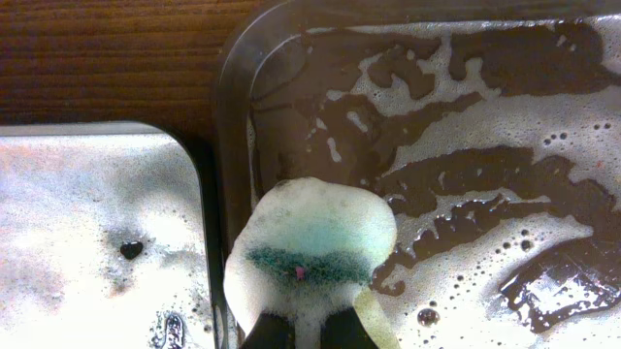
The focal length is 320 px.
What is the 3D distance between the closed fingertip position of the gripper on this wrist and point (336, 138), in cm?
7.8

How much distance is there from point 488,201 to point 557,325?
0.080 meters

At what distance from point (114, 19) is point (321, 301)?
161 mm

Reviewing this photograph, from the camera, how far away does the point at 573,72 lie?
140 mm

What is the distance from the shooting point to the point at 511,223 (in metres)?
0.155

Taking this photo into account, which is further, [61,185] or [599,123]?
[61,185]

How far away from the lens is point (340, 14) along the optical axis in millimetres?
137

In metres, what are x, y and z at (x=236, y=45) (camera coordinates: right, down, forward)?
(-0.032, -0.057, 0.136)

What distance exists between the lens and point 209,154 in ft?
0.455

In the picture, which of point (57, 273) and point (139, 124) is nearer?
point (139, 124)

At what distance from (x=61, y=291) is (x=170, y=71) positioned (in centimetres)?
14.0

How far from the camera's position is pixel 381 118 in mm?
149

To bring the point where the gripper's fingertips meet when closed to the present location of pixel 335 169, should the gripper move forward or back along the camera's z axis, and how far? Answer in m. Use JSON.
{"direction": "forward", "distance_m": 0.060}

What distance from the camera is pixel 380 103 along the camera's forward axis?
14.7 centimetres

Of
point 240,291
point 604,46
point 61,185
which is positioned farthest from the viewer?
point 61,185

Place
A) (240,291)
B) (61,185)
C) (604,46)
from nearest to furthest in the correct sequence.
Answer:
(240,291)
(604,46)
(61,185)

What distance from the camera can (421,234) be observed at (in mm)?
159

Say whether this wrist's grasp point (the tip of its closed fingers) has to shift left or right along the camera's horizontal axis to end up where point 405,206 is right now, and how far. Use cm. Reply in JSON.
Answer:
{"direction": "right", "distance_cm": 4.8}

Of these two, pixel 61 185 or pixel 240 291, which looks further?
pixel 61 185

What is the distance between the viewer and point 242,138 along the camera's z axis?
5.94 inches

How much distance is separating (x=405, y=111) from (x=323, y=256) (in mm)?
90

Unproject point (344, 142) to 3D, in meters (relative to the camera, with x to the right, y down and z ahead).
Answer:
(0.016, -0.016, 0.152)

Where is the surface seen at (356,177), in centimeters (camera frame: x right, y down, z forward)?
(2.3, 0.1, 15.5)

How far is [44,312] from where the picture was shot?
180 millimetres

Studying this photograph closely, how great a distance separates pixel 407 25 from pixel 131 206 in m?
0.162

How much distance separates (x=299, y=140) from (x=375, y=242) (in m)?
0.076

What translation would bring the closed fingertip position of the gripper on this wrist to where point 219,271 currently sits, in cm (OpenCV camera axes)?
(-4.0, 1.0, 4.6)
